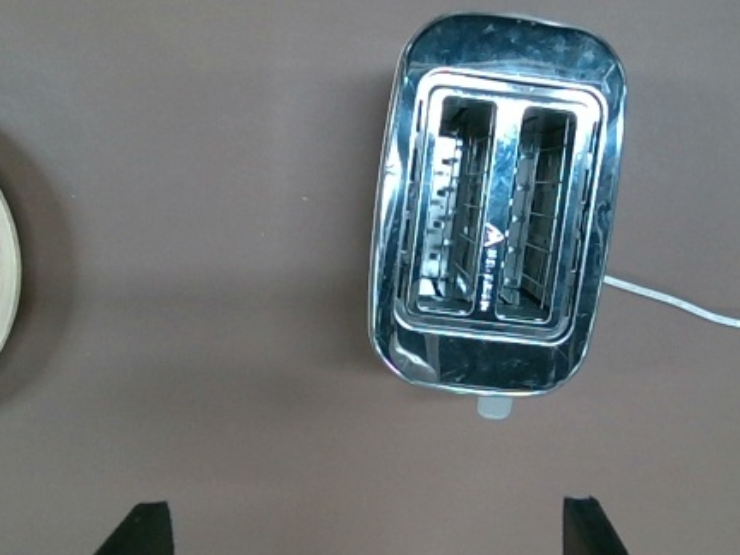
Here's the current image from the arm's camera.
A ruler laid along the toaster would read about 246 millimetres.
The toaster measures 156 millimetres across.
